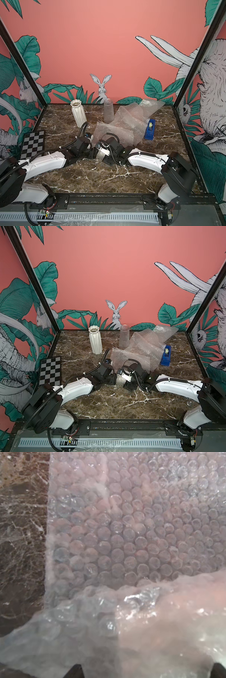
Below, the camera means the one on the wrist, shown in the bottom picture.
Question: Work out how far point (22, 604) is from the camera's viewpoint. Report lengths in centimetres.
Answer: I'd estimate 14.8 cm.

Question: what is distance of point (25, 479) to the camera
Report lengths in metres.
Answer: Approximately 0.165 m.

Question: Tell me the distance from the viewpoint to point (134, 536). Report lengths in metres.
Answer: 0.157 m.

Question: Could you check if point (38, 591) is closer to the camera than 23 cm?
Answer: yep

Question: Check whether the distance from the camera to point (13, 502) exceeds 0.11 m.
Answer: yep

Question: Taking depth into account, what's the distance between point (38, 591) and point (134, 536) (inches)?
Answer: I get 3.2 in.

